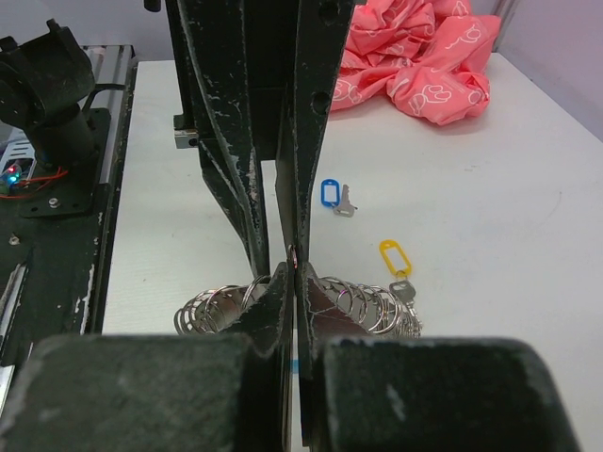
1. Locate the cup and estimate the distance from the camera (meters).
not found
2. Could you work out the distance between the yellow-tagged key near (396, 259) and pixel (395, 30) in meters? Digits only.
0.413
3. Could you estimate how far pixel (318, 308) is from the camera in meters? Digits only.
0.095
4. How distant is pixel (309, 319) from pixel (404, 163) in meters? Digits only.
0.441
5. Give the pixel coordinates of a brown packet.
brown packet not visible
